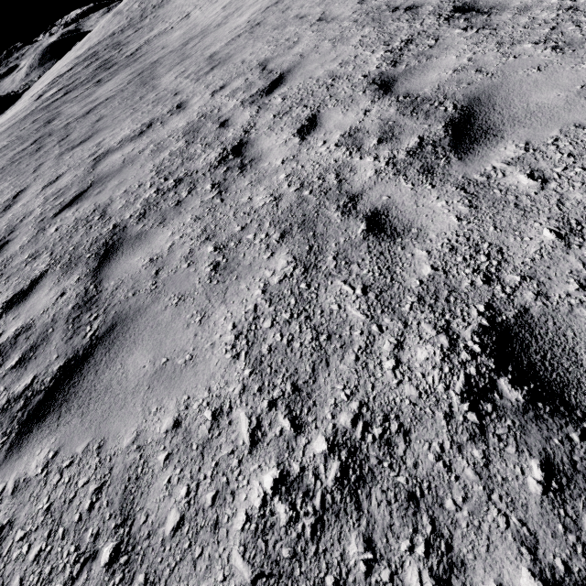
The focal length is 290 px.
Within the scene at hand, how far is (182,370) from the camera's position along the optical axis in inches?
80.3

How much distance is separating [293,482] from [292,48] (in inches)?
321

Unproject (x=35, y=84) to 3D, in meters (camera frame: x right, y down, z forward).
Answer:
(-43.02, -34.77, 48.91)

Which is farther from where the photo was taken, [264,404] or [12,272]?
[12,272]

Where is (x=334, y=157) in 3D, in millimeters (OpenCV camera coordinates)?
(456, -1478, 3207)

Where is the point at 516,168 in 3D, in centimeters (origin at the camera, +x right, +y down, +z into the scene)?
(169, -94, 221)

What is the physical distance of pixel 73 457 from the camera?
6.13 feet

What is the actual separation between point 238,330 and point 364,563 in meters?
1.42

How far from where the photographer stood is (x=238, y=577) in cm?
125

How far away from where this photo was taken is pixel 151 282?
9.25 ft

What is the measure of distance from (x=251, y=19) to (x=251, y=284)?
13.4 meters

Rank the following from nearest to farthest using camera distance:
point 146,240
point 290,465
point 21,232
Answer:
point 290,465, point 146,240, point 21,232

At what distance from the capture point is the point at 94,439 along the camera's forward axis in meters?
1.90

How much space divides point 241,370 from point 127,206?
3487 mm

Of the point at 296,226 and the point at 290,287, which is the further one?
the point at 296,226

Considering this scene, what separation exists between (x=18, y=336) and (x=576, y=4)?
23.6ft

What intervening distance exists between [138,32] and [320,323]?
36222mm

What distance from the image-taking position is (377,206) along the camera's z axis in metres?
2.49

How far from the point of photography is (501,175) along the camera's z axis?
2229 mm

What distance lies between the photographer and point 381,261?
6.94 ft

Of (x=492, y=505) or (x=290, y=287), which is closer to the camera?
(x=492, y=505)

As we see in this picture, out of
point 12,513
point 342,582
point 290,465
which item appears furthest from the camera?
point 12,513

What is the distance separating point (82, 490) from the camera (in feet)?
5.62
